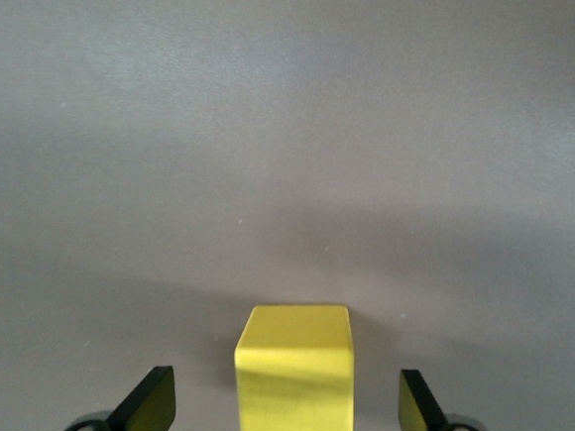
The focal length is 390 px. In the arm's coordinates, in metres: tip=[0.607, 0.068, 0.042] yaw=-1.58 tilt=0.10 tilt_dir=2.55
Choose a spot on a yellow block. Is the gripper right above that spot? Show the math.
Yellow block: pixel (294, 376)
Spot straight below the gripper: (290, 378)
Gap right in the picture: about 0.002 m
Gap up in the picture: about 0.005 m
Picture right, in the arm's axes = (cos(yaw), sin(yaw)) = (cos(-1.58), sin(-1.58)) = (-0.009, -1.000)
Picture up, in the arm's axes = (-sin(yaw), cos(yaw)) = (1.000, -0.009)
Move = gap right * picture right + gap up * picture up = 0.002 * (-0.009, -1.000) + 0.005 * (1.000, -0.009) = (0.005, -0.002) m
Goal = tip + move = (0.607, 0.068) + (0.005, -0.002) = (0.612, 0.066) m
Length of the move = sqrt(0.005^2 + (-0.002)^2) = 0.005 m
Lined up (within 0.02 m)? 0.005 < 0.02, so yes
